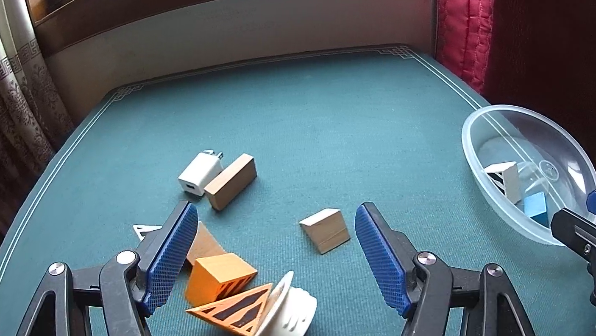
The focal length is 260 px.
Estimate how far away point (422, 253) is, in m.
0.072
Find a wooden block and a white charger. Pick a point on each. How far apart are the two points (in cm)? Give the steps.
Wooden block: pixel (232, 181), depth ≈ 24.5 cm
White charger: pixel (198, 172), depth ≈ 26.3 cm
Difference in the image plane ≈ 3.9 cm
Depth difference = 26.3 - 24.5 = 1.8 cm
Straight-line distance = sqrt(difference in the image plane^2 + depth difference^2) = sqrt(3.9^2 + 1.8^2) = 4.3 cm
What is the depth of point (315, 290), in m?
0.168
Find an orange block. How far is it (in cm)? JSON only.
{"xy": [219, 276], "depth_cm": 16.0}
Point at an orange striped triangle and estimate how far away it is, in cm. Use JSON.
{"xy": [236, 308], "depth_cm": 13.3}
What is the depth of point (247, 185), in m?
0.268
